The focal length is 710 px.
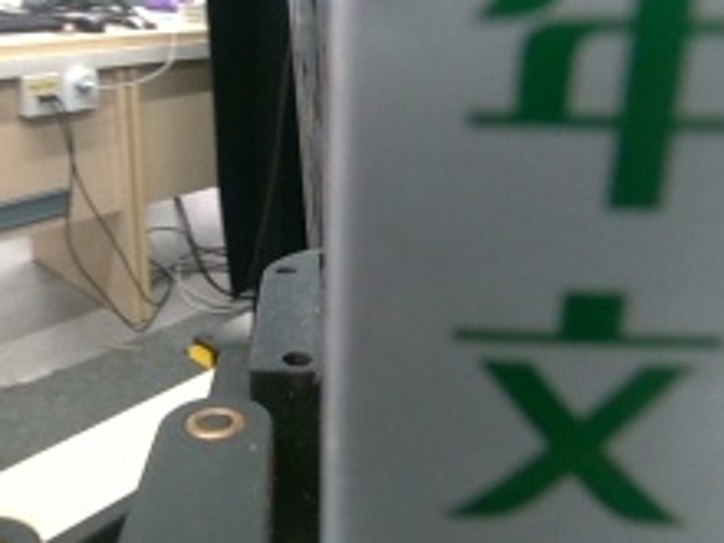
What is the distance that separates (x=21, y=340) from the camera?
1732 millimetres

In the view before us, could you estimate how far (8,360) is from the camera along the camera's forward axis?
1.65 m

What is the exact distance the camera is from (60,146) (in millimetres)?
1494

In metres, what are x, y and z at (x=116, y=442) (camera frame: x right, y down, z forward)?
(-0.189, 0.131, 0.535)

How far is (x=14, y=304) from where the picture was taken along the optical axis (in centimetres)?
188.1

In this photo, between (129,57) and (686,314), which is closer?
(686,314)

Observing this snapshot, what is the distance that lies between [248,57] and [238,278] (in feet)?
1.68

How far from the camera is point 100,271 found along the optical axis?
1.80m

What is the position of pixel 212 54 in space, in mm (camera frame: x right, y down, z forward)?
(-314, -454, 1465)

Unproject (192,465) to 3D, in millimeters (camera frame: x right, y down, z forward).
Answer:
(-18, 21, 75)

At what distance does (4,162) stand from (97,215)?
247mm

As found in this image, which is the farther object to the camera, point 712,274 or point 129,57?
point 129,57

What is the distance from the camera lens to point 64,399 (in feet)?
5.04

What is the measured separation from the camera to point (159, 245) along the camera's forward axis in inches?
83.18

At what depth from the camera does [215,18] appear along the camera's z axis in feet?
4.75

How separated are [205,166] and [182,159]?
0.08 m

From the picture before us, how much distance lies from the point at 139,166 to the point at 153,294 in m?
0.46

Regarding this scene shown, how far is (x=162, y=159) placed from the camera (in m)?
1.72

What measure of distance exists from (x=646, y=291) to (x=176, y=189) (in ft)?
5.98

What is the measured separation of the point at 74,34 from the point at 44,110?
0.20 m
